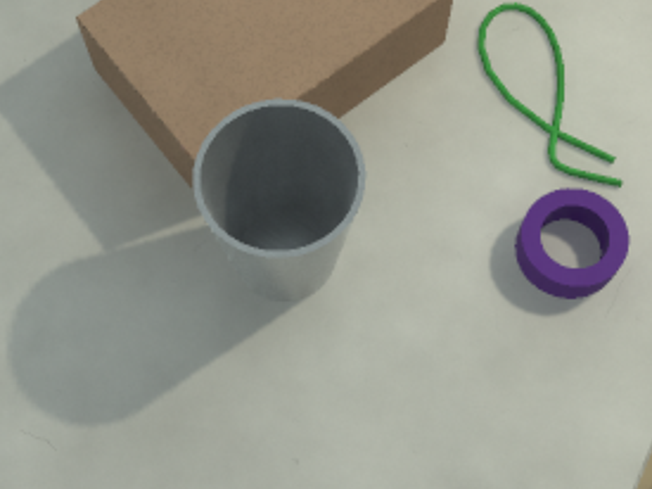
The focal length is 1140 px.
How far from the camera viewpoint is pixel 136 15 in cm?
55.6

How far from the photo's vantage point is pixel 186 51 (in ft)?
1.802

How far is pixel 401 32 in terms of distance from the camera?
56.2 centimetres

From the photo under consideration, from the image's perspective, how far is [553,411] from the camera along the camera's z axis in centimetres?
54.5

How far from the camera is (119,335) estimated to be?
0.556 metres

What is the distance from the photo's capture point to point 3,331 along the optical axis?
0.556 meters

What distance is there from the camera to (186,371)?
550 millimetres
